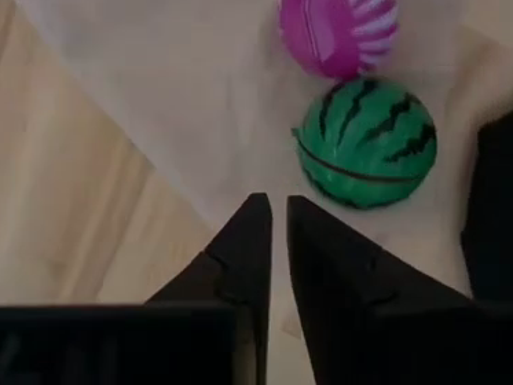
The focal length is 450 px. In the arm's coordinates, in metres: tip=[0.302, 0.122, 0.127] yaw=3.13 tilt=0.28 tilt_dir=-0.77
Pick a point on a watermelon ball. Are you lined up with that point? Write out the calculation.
Watermelon ball: at (365, 136)
Spot straight below the gripper: (305, 150)
Error right in the picture ~ 0.026 m
Error up in the picture ~ 0.009 m
Picture right, in the arm's axes = (cos(yaw), sin(yaw)) = (cos(3.13), sin(3.13)) = (-1.000, 0.012)
Picture up, in the arm's axes = (-sin(yaw), cos(yaw)) = (-0.012, -1.000)
Move = error right * picture right + error up * picture up = 0.026 * (-1.000, 0.012) + 0.009 * (-0.012, -1.000) = (-0.026, -0.009) m
Goal = tip + move = (0.302, 0.122) + (-0.026, -0.009) = (0.276, 0.113) m
Length of the move = sqrt((-0.026)**2 + (-0.009)**2) = 0.028 m
Lined up (within 0.02 m)? 0.028 >= 0.02, so no
